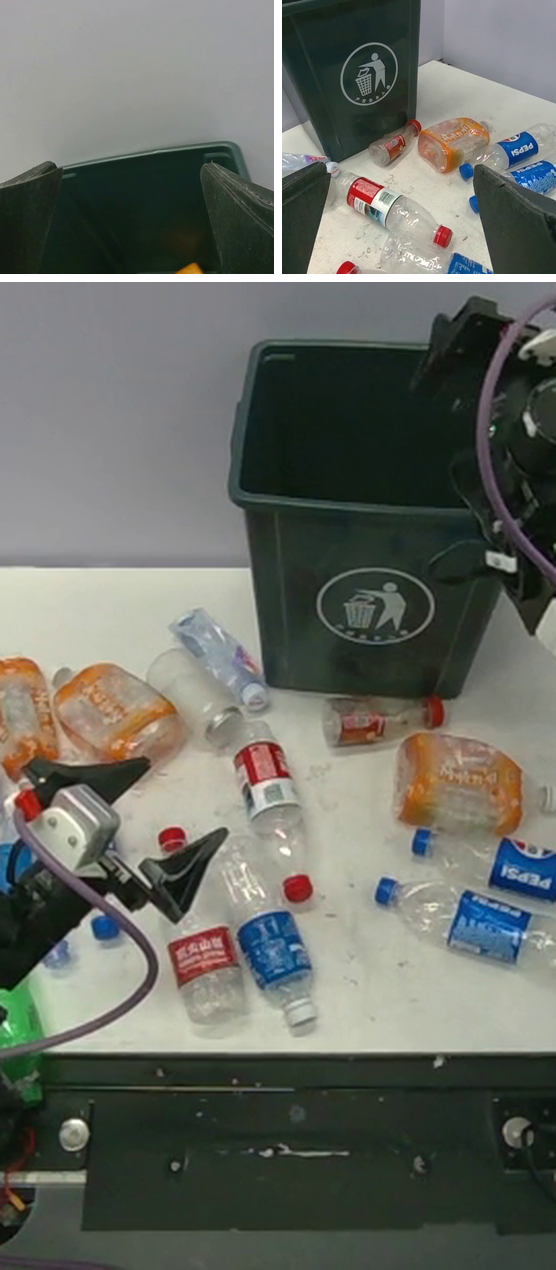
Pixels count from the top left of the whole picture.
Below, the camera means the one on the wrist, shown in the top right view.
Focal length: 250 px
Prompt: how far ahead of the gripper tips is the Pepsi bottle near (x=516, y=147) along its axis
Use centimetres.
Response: 22.9 centimetres

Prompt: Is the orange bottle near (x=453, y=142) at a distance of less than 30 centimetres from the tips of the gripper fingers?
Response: no

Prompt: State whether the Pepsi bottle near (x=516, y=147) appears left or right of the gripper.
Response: right

